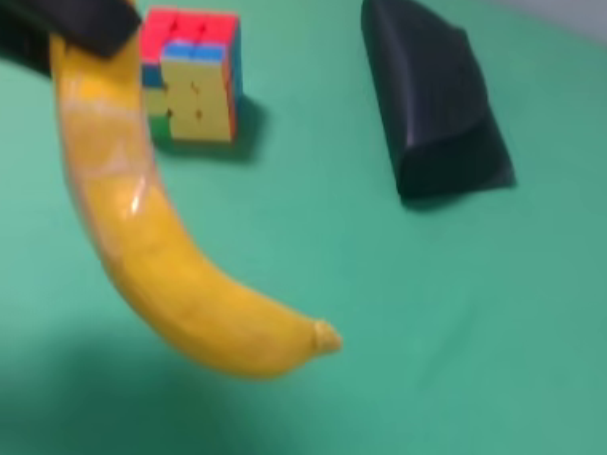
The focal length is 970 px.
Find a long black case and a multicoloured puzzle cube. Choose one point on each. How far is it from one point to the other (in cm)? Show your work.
Long black case: pixel (433, 101), depth ≈ 56.4 cm
Multicoloured puzzle cube: pixel (192, 75), depth ≈ 58.0 cm
Gap in the image plane ≈ 14.2 cm
Depth gap = 58.0 − 56.4 = 1.6 cm
Total distance = √(gap in the image plane² + depth gap²) = √(14.2² + 1.6²) = 14.3 cm
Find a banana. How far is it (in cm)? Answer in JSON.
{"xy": [154, 251], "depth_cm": 34.3}
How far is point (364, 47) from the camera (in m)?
0.677
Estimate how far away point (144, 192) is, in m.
0.349
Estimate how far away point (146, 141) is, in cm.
35.6
